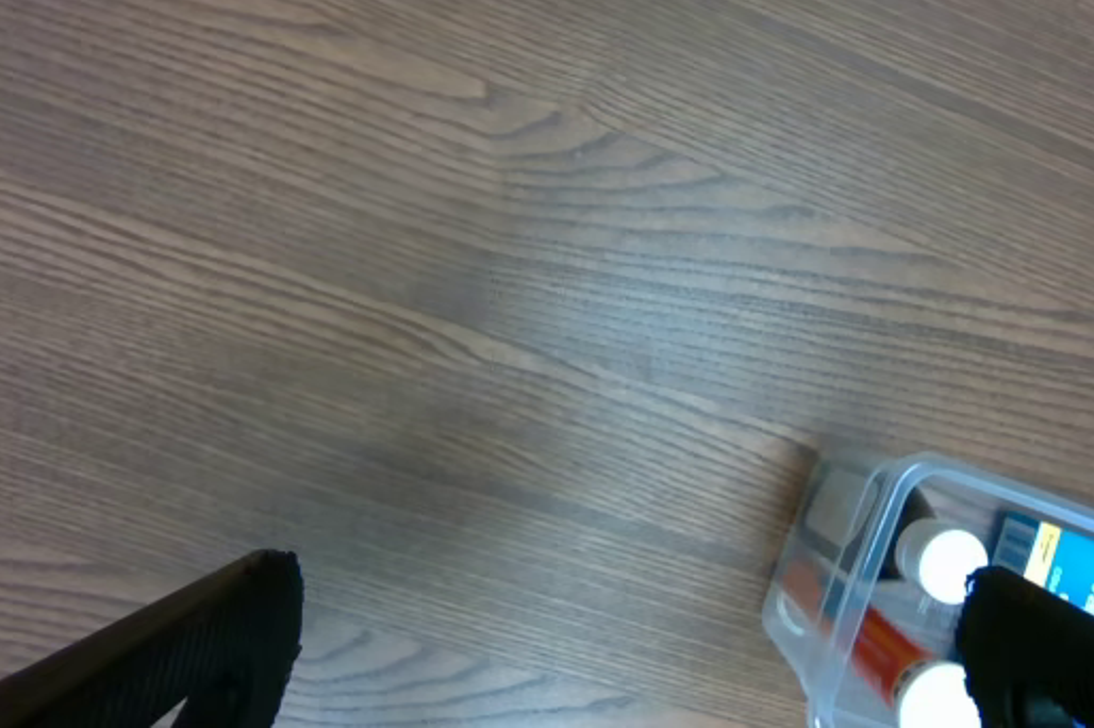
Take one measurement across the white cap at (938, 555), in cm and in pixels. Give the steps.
Actual size ≈ 2.7 cm
Opposite edges: (919, 586), (956, 529)
Size in pixels = √((956 − 919)² + (586 − 529)²) = 68 px
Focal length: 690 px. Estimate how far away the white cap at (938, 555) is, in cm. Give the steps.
Depth = focal length × actual size / size in pixels = 690 × 2.7 / 68 = 27.4 cm
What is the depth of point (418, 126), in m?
0.346
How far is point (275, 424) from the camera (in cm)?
33.8
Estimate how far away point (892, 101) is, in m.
0.387
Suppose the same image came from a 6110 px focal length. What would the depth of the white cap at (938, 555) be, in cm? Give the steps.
Depth = focal length × actual size / size in pixels = 6110 × 2.7 / 68 = 242.6 cm
